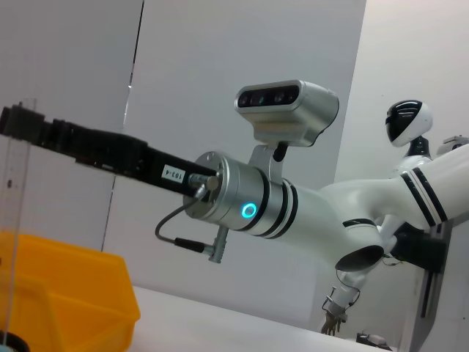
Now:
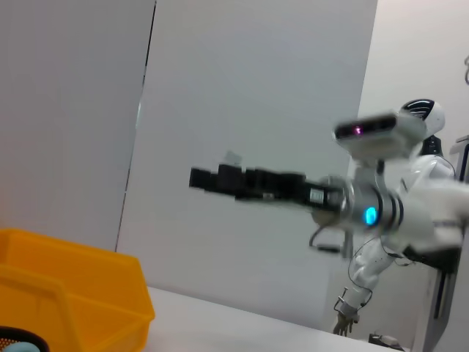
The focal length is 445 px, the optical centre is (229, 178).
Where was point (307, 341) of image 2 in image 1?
[294, 340]
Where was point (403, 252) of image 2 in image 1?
[390, 252]
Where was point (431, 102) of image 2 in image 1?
[419, 103]
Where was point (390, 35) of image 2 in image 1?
[379, 36]
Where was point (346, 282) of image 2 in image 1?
[334, 282]
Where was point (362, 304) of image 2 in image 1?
[350, 303]
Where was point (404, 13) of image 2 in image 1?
[392, 15]
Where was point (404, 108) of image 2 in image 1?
[392, 109]
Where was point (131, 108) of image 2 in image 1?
[118, 107]
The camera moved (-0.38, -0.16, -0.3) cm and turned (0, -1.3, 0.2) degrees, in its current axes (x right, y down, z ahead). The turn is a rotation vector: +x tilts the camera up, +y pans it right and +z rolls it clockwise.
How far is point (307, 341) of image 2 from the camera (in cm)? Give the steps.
Match in image 1: (294, 340)
Lens distortion: small
Corrected for the turn = (294, 340) rotated by (0, 1.3, -0.2) degrees = (305, 340)
Parallax in x = 305 - 307 = -2 px, too small to triangulate
Estimated depth ≈ 69.3 cm
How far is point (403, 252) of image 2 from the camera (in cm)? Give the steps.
Match in image 1: (390, 252)
Lens distortion: small
Corrected for the turn = (390, 252) rotated by (0, 1.3, -0.2) degrees = (402, 252)
Parallax in x = 402 - 403 = -1 px, too small to triangulate
Estimated depth ≈ 183.0 cm
